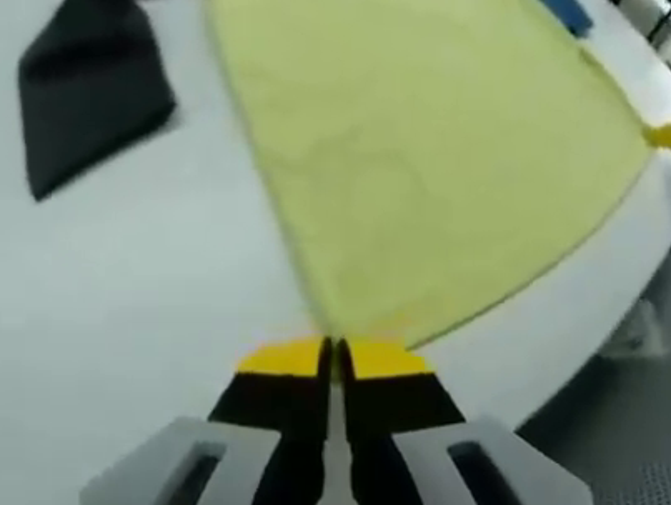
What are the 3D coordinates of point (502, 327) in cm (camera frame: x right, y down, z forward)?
(7.3, 3.6, 14.4)

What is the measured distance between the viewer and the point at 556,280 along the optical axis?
15.8cm

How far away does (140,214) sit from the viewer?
129 millimetres

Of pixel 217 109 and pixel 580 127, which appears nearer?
pixel 217 109

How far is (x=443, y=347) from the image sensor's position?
137 millimetres

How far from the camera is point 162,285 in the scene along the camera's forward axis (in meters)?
0.12

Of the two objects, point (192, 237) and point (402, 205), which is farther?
point (402, 205)

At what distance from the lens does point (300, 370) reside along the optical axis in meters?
0.10

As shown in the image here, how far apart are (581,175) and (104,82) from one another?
0.953 ft

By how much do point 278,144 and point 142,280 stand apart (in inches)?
3.28

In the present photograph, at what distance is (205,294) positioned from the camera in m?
0.13

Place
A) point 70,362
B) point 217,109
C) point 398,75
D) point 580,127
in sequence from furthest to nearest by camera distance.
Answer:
point 580,127 → point 398,75 → point 217,109 → point 70,362

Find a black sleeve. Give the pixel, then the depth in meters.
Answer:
(92, 64), 0.140 meters

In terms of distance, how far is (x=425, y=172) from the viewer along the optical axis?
160 millimetres

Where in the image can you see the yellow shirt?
[427,112]

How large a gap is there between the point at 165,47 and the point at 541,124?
0.24 metres

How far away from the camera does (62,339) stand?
0.348 ft

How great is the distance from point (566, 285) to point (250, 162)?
170 millimetres

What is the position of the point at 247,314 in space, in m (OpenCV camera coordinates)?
(-0.032, 0.023, 0.127)
